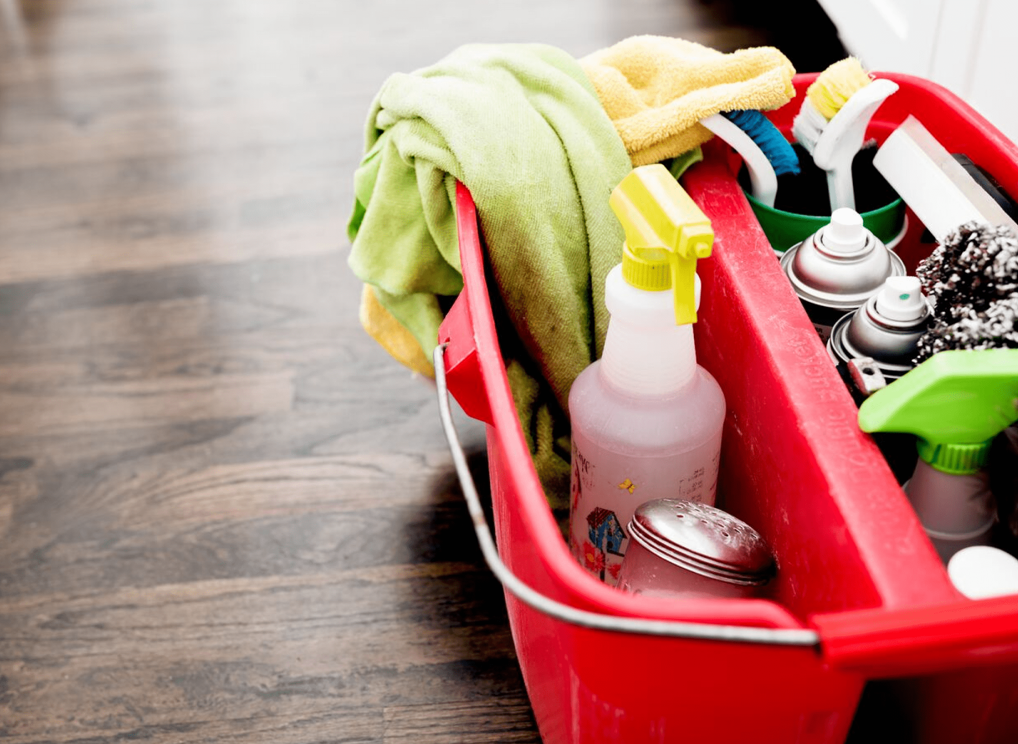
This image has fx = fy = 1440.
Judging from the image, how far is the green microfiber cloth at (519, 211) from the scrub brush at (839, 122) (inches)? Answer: ~8.4 in
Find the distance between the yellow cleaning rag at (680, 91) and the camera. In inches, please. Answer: ~38.4 in
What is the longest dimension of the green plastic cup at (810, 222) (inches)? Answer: ~3.8 in
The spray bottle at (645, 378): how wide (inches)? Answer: ~3.2 in
